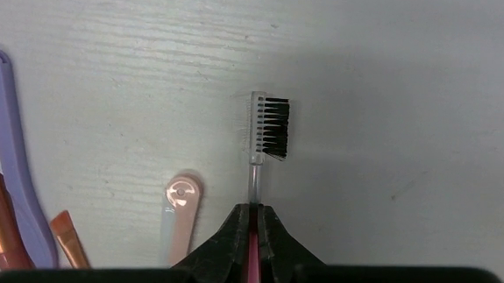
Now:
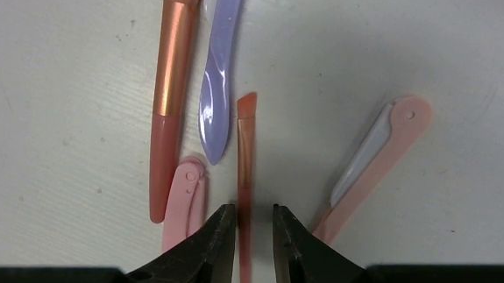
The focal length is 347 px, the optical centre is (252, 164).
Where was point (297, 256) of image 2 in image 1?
on the gripper
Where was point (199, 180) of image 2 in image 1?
out of view
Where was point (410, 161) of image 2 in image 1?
[209, 226]
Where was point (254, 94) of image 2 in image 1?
[65, 211]
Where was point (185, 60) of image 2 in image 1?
out of view
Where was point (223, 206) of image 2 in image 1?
on the gripper
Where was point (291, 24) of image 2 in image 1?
[67, 153]
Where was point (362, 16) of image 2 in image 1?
[115, 131]
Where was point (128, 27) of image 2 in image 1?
out of view
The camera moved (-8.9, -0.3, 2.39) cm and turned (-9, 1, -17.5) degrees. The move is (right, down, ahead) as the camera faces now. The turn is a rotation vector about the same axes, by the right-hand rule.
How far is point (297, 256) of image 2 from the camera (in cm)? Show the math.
Same point in image 1: it moves with the camera, so can't triangulate
Depth: about 8.9 cm
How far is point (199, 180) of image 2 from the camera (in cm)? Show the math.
Same point in image 1: out of view, so can't triangulate
Depth: about 14.5 cm
